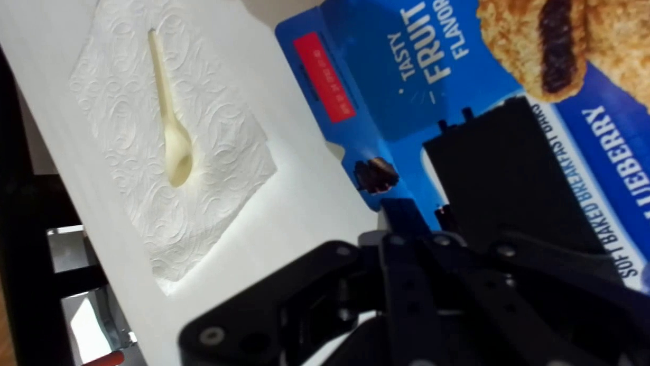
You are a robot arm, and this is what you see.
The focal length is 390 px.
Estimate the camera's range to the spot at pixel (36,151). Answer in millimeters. 542 mm
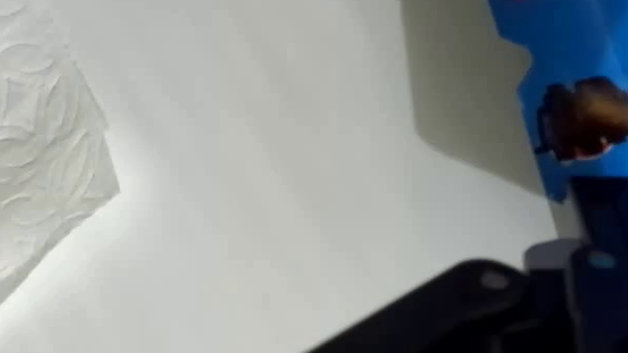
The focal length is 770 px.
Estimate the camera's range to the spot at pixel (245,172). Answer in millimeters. 258 mm
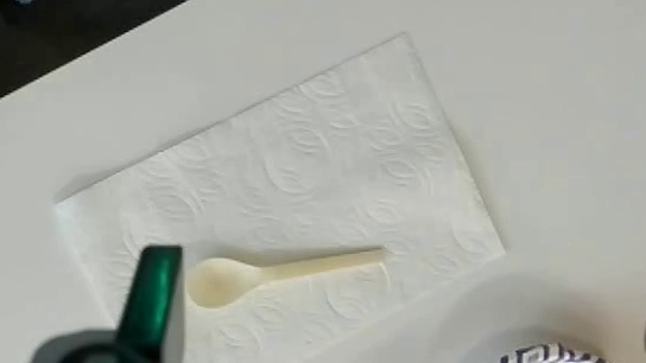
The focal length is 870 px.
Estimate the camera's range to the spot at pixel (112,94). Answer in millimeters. 593 mm
